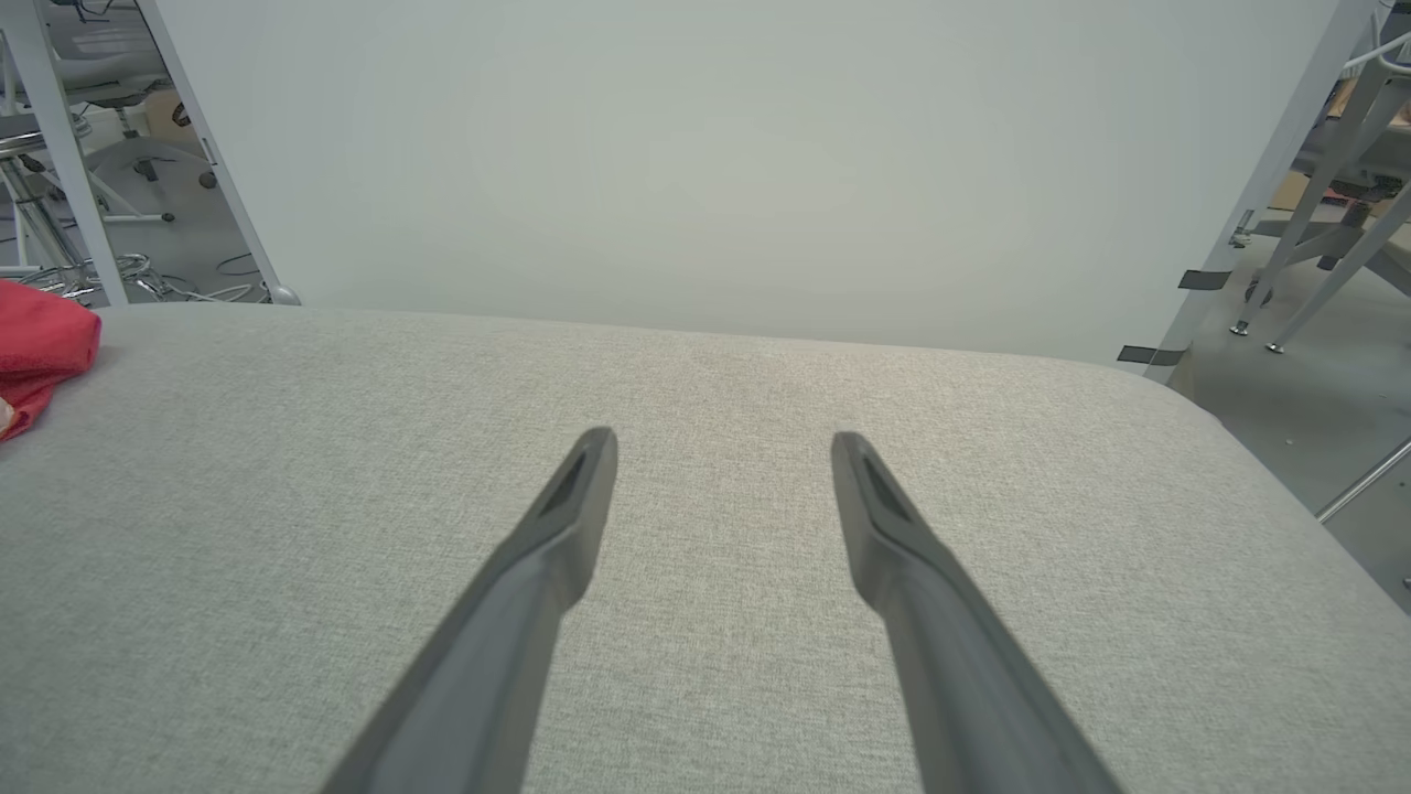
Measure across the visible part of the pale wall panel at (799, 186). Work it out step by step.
Physical size ≈ 120.5 cm
Endpoints: (236, 186), (1275, 186)
Apparent size = 1275 − 236 = 1039 px
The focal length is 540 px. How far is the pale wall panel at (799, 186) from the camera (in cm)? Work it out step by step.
Distance from the camera = focal length × physical size ÷ apparent size = 540 × 120.5 ÷ 1039 = 62.6 cm
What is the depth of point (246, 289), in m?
1.373
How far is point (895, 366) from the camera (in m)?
0.429
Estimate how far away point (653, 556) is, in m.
0.263
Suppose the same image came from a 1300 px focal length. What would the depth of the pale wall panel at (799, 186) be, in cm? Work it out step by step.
Distance from the camera = focal length × physical size ÷ apparent size = 1300 × 120.5 ÷ 1039 = 150.8 cm
